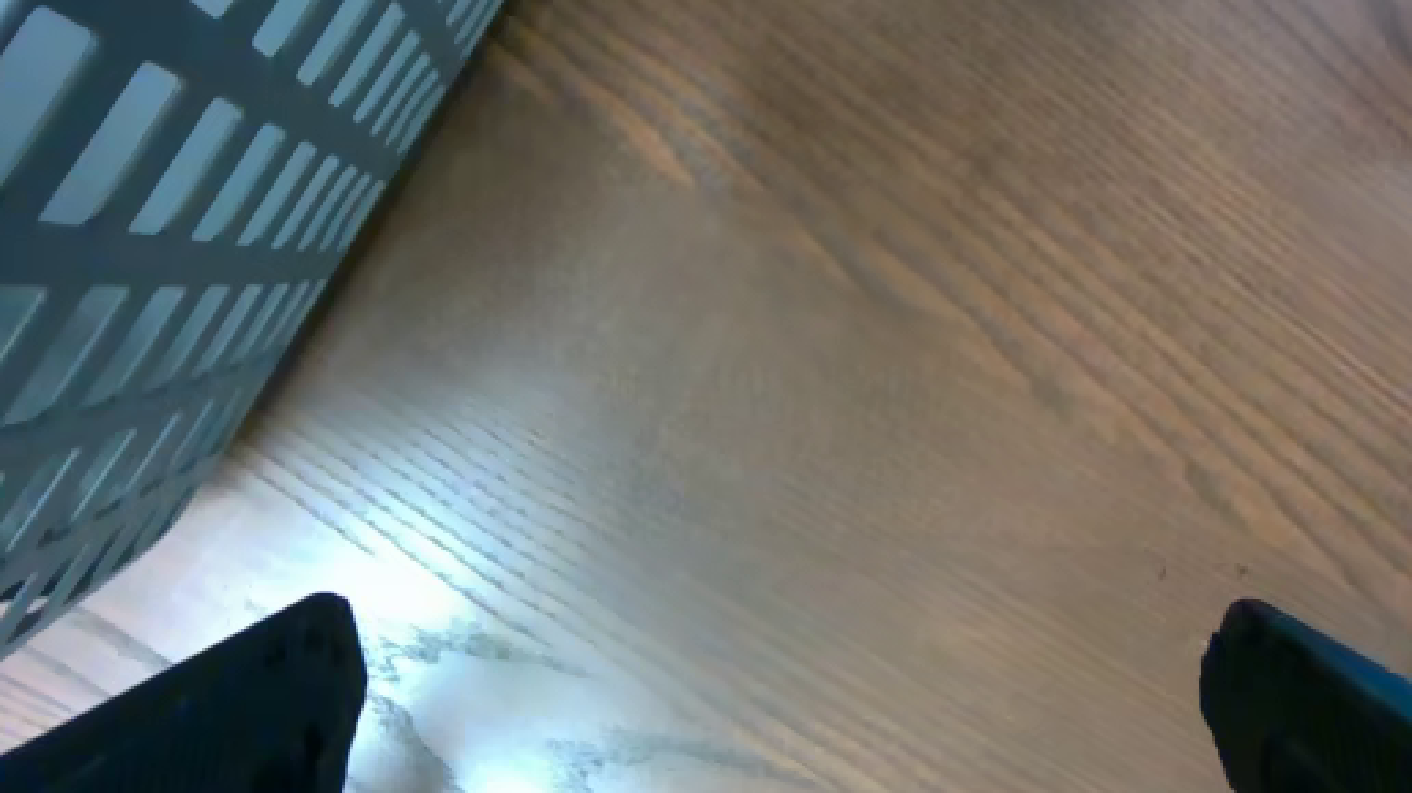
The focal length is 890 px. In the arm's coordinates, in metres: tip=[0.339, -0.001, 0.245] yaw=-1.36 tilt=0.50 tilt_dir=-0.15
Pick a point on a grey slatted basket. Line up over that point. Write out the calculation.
Grey slatted basket: at (149, 170)
Where the gripper would land: (651, 426)
Error right in the picture ≈ -0.090 m
Error up in the picture ≈ 0.060 m
Picture right, in the arm's axes = (cos(yaw), sin(yaw)) = (cos(-1.36), sin(-1.36)) = (0.209, -0.978)
Picture up, in the arm's axes = (-sin(yaw), cos(yaw)) = (0.978, 0.209)
Move = error right * picture right + error up * picture up = -0.090 * (0.209, -0.978) + 0.060 * (0.978, 0.209) = (0.040, 0.101) m
Target = tip + move = (0.339, -0.001) + (0.040, 0.101) = (0.379, 0.100) m
Length of the move = sqrt(0.040^2 + 0.101^2) = 0.109 m
Lined up before the move (within 0.02 m)? 0.109 >= 0.02, so no
